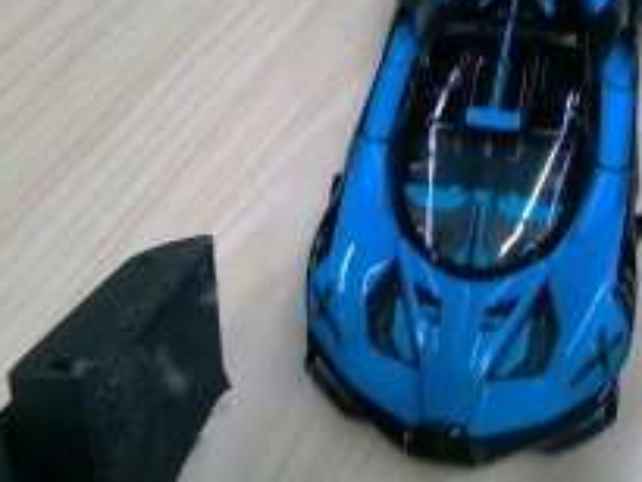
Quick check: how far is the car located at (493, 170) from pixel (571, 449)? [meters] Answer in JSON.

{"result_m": 0.061}

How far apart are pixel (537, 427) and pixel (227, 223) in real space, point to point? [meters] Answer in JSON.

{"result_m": 0.094}

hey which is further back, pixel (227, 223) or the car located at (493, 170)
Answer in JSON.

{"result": "pixel (227, 223)"}

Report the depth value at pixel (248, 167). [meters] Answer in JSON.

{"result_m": 0.189}

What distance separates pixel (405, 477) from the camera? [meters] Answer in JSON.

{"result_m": 0.142}

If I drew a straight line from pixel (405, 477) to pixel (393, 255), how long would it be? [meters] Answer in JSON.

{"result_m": 0.047}

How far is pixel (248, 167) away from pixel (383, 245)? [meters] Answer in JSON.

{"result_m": 0.060}

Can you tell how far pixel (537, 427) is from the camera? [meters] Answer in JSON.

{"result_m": 0.128}

